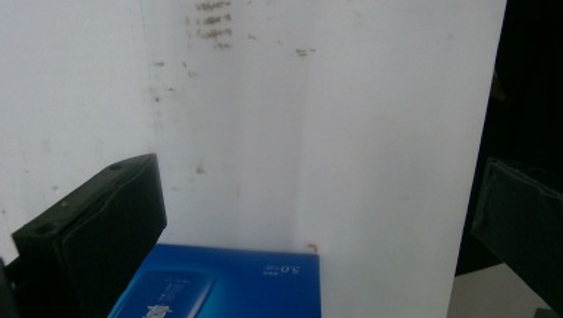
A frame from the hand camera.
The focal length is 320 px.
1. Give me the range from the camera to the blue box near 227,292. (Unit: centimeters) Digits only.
26.6
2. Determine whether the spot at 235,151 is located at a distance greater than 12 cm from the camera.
Yes.
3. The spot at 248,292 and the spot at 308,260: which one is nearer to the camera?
spot at 248,292
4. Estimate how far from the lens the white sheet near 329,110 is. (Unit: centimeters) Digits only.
28.2
